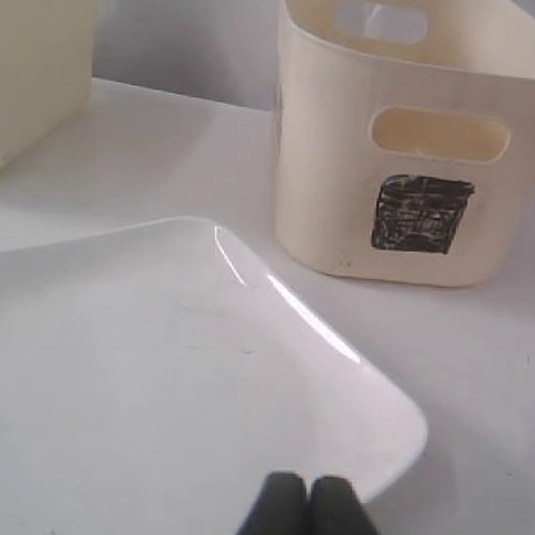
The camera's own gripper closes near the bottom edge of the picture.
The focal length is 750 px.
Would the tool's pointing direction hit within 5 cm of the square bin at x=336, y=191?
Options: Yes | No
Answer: Yes
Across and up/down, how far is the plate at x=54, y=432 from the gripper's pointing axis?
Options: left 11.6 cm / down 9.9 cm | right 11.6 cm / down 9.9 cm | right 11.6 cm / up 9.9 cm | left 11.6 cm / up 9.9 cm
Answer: left 11.6 cm / down 9.9 cm
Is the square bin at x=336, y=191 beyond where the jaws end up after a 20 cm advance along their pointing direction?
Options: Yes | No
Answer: Yes
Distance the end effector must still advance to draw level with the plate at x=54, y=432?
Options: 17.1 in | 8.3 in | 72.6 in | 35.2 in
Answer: 8.3 in
